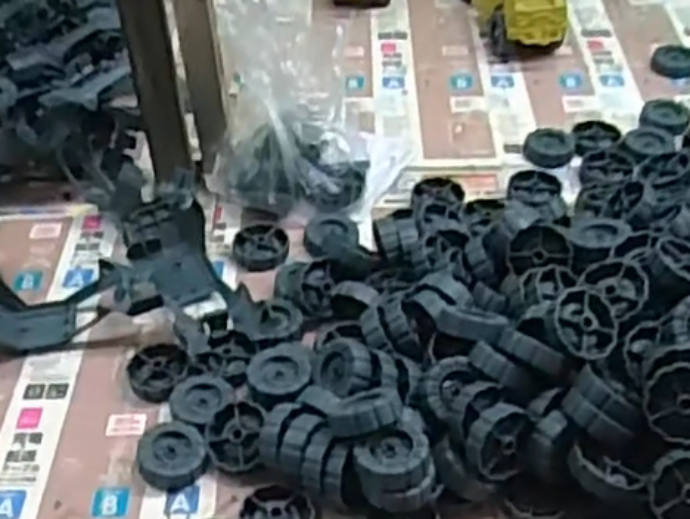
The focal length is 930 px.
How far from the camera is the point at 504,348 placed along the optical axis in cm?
49.8

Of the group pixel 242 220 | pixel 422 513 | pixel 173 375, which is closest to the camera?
pixel 422 513

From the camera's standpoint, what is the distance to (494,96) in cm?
82.1

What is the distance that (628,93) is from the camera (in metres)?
0.820

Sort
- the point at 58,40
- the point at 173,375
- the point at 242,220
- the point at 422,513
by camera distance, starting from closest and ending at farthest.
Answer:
the point at 422,513
the point at 173,375
the point at 242,220
the point at 58,40

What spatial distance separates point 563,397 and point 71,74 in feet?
1.623

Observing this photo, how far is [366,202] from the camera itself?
0.698 m

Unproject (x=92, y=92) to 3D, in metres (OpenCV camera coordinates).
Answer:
(-0.196, -0.129, 0.728)

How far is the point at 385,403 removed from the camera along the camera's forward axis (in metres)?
0.478

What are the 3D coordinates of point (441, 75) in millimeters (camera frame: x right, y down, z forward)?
(86, -163, 851)

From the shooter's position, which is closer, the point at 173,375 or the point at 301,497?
the point at 301,497

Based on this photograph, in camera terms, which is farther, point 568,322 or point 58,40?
point 58,40

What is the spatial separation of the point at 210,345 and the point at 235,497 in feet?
0.346

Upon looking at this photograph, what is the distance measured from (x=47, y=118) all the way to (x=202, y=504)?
387 millimetres

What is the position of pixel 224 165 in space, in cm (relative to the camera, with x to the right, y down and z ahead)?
(-8.7, -6.7, 67.7)

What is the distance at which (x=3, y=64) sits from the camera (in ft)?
2.441

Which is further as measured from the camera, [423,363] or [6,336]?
[6,336]

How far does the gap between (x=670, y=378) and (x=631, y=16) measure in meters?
0.547

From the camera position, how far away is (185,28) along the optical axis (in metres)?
0.624

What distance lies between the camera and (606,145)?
0.742m

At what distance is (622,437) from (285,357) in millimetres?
197

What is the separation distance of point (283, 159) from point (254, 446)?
0.786 ft

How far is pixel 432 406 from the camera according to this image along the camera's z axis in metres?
0.501
